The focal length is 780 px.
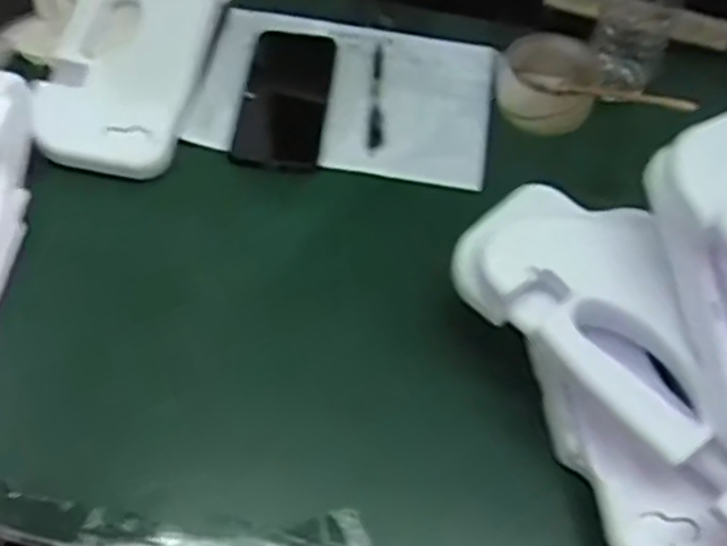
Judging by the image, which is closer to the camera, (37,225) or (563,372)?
(563,372)

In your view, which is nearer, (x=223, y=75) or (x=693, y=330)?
(x=693, y=330)

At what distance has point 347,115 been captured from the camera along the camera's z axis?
72.9 cm

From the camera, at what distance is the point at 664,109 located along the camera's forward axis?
0.650 meters

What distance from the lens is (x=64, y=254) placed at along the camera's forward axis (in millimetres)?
603

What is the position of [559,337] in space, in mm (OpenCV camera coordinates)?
(124, 41, 497)

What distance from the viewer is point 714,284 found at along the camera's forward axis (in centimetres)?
47.9

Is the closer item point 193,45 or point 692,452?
point 692,452

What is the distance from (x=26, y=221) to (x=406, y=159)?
12.95 inches

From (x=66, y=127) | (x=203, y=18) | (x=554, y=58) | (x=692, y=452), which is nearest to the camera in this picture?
(x=692, y=452)

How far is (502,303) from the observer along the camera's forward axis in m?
0.523

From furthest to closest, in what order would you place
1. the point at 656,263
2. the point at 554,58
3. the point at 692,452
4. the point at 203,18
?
the point at 554,58 → the point at 203,18 → the point at 656,263 → the point at 692,452

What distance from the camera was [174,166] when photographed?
68.0 centimetres

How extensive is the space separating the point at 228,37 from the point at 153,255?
0.292 meters

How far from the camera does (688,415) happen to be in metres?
0.488

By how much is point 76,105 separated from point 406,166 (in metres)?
0.291

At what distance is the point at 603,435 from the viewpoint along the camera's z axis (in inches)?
19.40

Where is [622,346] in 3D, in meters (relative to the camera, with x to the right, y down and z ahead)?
(0.181, 0.051, 0.548)

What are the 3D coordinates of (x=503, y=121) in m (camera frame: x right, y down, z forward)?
(0.140, -0.152, 0.785)

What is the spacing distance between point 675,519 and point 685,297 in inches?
5.30

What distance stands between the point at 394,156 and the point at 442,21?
19.3 centimetres

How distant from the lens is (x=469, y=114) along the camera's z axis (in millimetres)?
760

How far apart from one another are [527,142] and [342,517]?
46.5cm
